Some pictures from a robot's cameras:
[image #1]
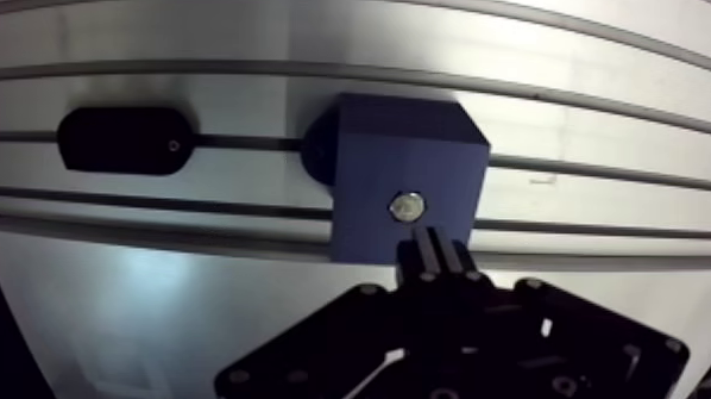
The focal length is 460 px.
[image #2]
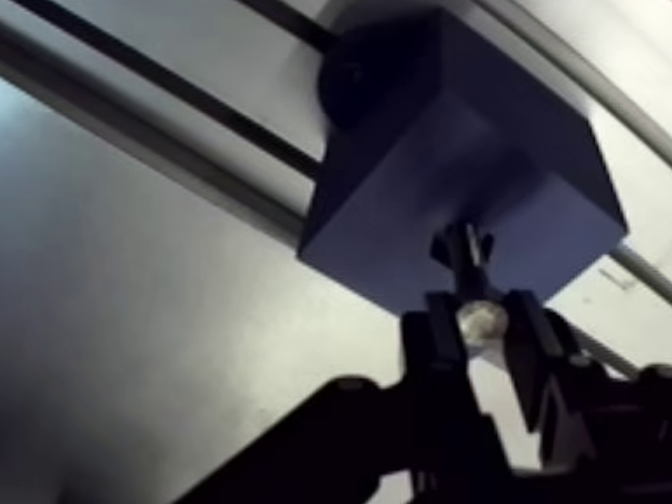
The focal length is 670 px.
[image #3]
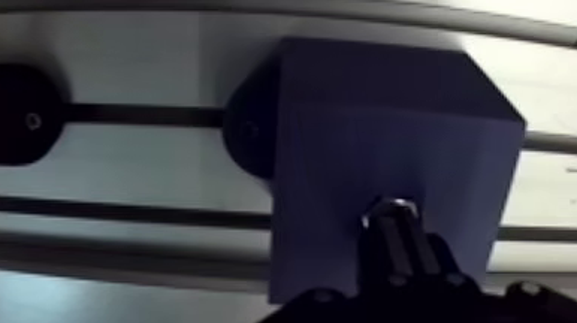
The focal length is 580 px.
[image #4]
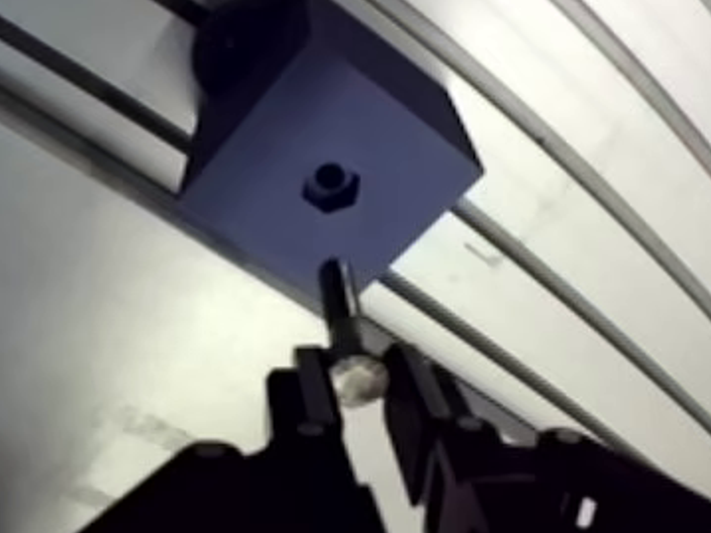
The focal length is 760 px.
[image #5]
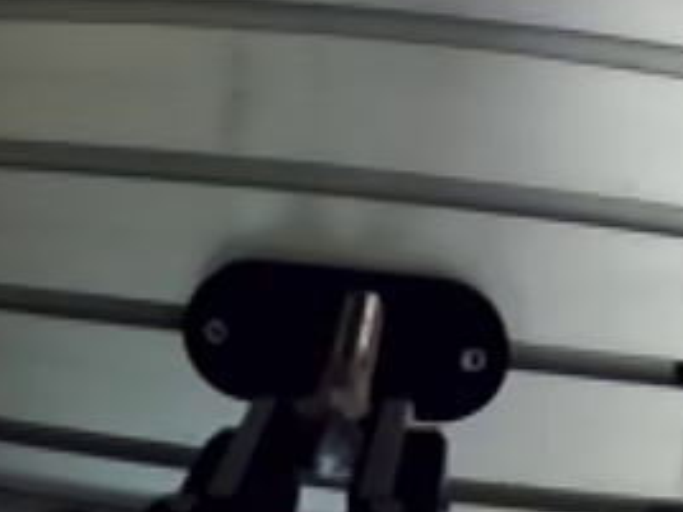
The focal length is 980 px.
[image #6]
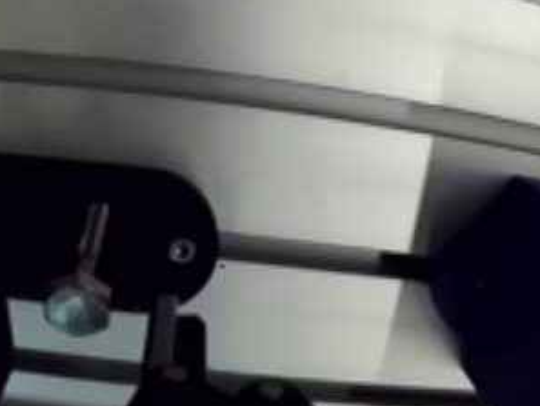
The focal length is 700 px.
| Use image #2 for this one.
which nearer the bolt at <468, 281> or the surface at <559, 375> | surface at <559, 375> |
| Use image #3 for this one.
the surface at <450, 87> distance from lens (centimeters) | 18.2 |
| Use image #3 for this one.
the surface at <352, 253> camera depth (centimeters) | 18.0 |
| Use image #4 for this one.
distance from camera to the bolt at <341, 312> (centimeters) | 19.0 |
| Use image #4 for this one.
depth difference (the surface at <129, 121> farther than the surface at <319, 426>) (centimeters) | 17.0 |
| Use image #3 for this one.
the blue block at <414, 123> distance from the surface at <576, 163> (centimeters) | 12.9 |
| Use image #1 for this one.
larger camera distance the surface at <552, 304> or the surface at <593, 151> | surface at <593, 151> |
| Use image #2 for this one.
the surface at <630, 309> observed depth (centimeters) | 30.0 |
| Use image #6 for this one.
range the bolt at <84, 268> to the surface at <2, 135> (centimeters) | 5.8 |
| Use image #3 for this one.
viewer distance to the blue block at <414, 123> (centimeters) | 16.2 |
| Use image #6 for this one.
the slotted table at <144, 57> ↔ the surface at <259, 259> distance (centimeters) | 7.4 |
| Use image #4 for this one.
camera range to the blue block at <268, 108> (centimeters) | 23.3 |
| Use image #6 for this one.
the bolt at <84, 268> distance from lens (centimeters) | 17.8 |
